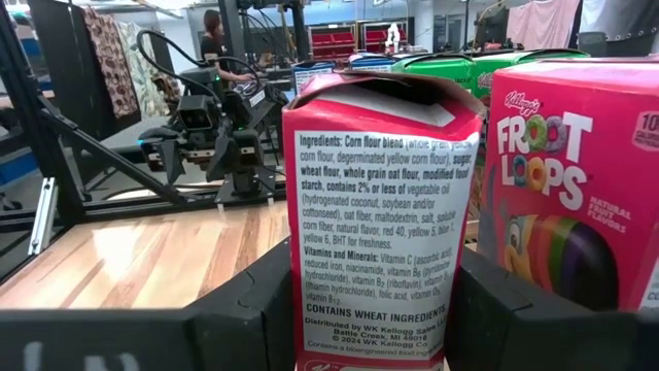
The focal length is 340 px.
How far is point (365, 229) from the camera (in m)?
0.069
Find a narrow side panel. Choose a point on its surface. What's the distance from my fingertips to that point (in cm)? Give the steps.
Where the fingertips would meet: at (364, 245), depth: about 10.9 cm
Narrow side panel: at (376, 259), depth: about 7.1 cm
Ahead = object depth - fingertip depth = 7.1 - 10.9 = -3.8 cm
Right of the fingertips: about -0.1 cm
Down from the fingertips: about -0.4 cm
Straight-line distance = sqrt(ahead^2 + right^2 + down^2) = sqrt((-3.8)^2 + (-0.1)^2 + (-0.4)^2) = 3.8 cm
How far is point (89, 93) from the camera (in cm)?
283.6
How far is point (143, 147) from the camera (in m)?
0.542
